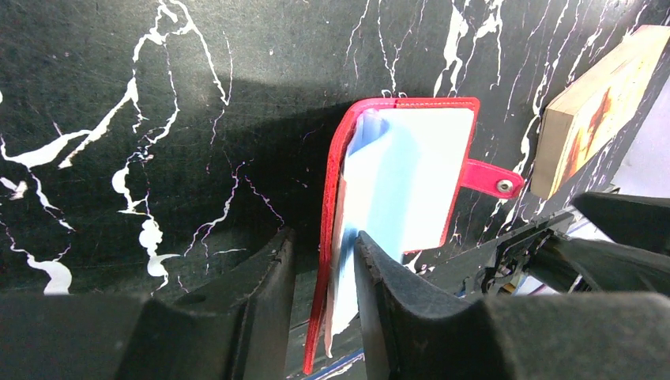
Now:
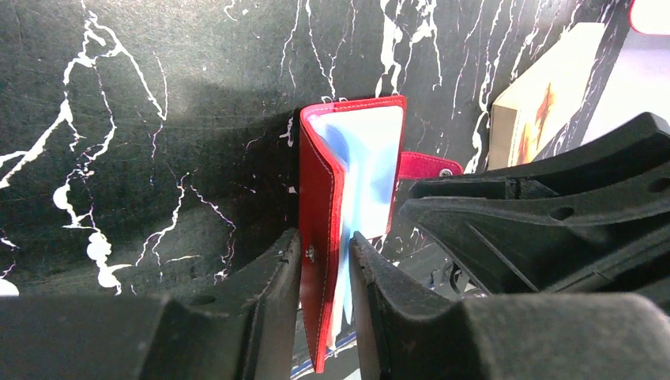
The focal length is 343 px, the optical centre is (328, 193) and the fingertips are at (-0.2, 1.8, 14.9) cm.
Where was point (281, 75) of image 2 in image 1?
[345, 64]
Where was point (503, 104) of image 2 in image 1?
[558, 109]
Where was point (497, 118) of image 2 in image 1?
[549, 123]
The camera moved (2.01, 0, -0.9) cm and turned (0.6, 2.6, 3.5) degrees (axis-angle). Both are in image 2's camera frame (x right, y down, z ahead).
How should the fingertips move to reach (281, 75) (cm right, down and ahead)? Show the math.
Match in image 1: (345, 64)
Lens distortion: small
Without the rotation = (345, 64) rotated by (-0.6, -2.6, -3.5) degrees = (322, 68)
Parallax in x = 322 - 281 = 41 px
Pixels from centre = 322 - 328 = -6 px
Depth = (focal length * move right - pixels from centre * move ahead) / parallax = (343 * 2.01 - (-6) * (-0.9)) / 41 = (689.43 - 5.4) / 41 = 684.03 / 41 = 16.7 cm
Right of the camera = (x - centre x) * depth / focal length = (281 - 328) * 16.7 / 343 = -2.3 cm
Down from the camera = (y - centre y) * depth / focal length = (75 - 193) * 16.7 / 343 = -5.7 cm
Offset = (right, down, depth) - fingertips = (-2.3, -5.7, 16.7) - (-0.2, 1.8, 14.9) = (-2.1, -7.5, 1.8) cm
Would the fingertips close on that exact spot? no
